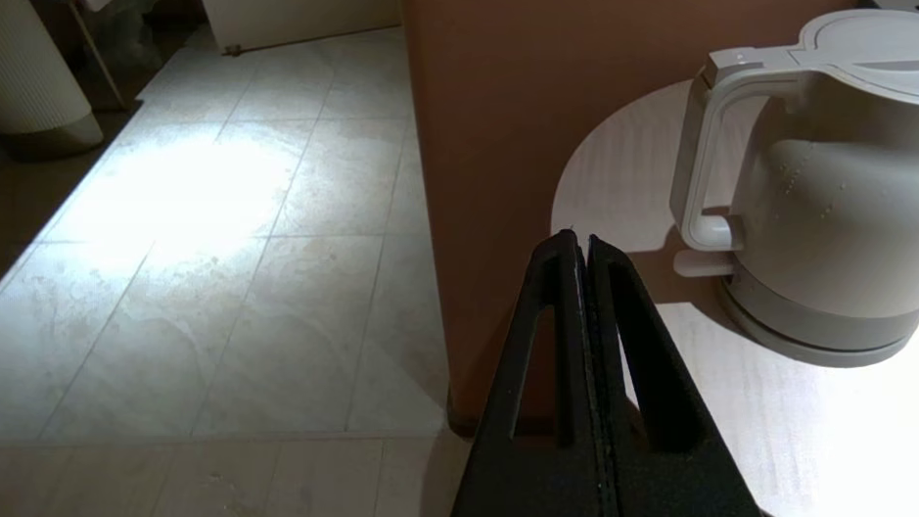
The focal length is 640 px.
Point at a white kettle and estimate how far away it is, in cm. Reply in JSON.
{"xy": [897, 90], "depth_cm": 31.6}
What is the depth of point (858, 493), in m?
0.359
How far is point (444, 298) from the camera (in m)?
0.993
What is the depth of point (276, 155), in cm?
189.6
